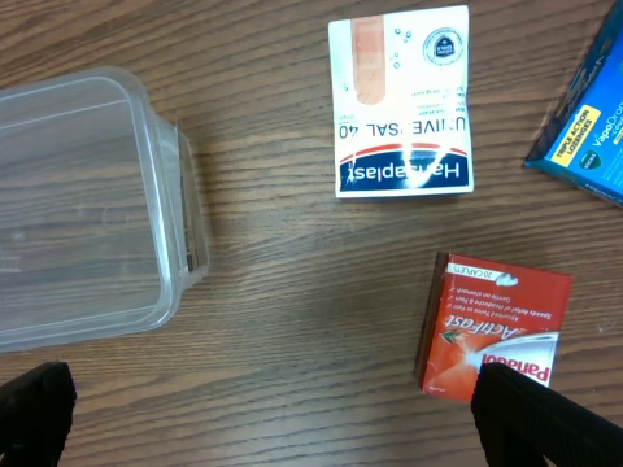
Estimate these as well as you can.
* **wrist-cam TCP alignment to the blue box at [610, 147]:** Right: 192 mm, then up: 17 mm.
* **left or right from the fingertips to the red box at [497, 302]:** Right.
* **finger-to-container at [33, 179] gap:** 303 mm.
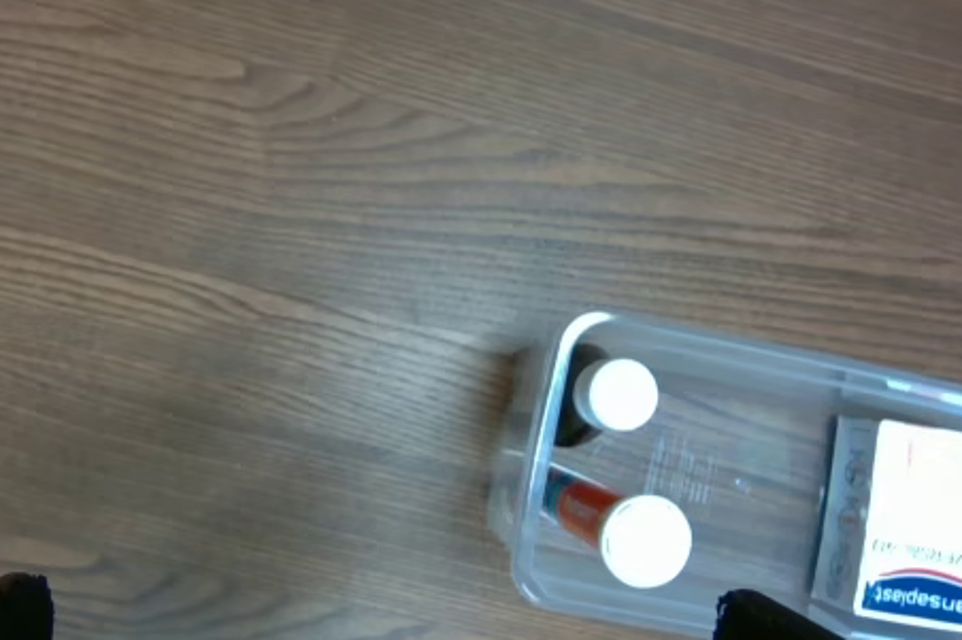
* **left or right from the fingertips to the container at [733, 451]:** Right.
